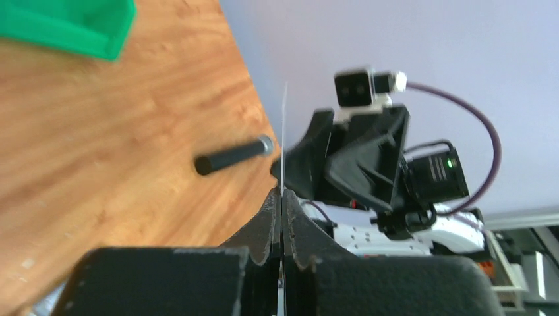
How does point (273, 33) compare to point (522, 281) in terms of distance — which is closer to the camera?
point (273, 33)

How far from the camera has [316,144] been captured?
0.269 meters

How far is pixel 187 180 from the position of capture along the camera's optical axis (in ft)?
1.487

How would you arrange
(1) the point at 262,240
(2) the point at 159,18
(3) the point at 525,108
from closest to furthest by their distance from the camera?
(1) the point at 262,240 → (2) the point at 159,18 → (3) the point at 525,108

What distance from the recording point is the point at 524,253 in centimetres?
455.7

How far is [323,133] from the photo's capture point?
28.1 cm

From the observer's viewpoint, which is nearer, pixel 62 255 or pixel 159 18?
pixel 62 255

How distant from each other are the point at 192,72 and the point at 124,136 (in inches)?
8.15

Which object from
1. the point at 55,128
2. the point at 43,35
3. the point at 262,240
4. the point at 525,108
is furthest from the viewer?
the point at 525,108

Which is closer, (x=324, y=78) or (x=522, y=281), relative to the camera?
(x=324, y=78)

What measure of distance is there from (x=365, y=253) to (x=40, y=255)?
0.478 meters

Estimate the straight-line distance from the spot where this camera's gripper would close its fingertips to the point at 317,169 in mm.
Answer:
124

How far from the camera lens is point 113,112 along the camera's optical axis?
0.360 m

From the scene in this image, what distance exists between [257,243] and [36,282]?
29.3 cm

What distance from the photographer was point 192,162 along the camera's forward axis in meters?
0.470

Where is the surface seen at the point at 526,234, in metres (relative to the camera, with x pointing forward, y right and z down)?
(4.792, 4.111, 1.245)

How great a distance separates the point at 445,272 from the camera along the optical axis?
32 mm

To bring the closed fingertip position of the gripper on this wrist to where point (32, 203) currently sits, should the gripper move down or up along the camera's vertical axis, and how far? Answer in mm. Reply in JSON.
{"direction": "down", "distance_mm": 22}

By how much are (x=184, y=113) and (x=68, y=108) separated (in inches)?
7.22

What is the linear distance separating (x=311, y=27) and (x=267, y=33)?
0.112m

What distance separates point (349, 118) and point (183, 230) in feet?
0.954

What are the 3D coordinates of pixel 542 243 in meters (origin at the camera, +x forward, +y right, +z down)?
(4.645, 4.254, 1.369)

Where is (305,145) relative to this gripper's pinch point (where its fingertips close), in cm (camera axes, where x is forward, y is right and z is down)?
(10.4, 2.0, -3.1)

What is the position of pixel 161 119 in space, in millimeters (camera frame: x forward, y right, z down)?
(431, -186, -63)

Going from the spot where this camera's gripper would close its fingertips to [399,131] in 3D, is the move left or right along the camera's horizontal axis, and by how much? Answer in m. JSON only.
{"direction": "right", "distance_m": 0.107}

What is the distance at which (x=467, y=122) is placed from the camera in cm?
67.7

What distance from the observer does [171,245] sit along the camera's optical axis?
39.8 cm
